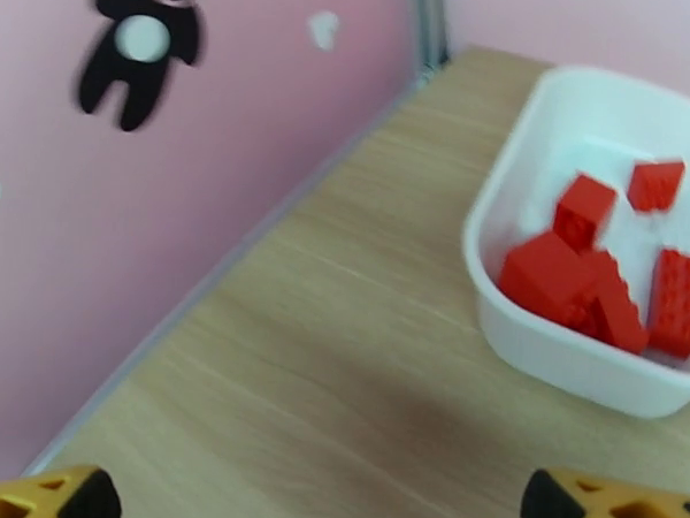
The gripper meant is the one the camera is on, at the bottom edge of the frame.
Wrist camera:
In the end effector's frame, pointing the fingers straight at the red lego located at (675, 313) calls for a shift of 19.9 cm right and 3.6 cm down.
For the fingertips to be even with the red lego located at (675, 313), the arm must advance 11.5 cm.
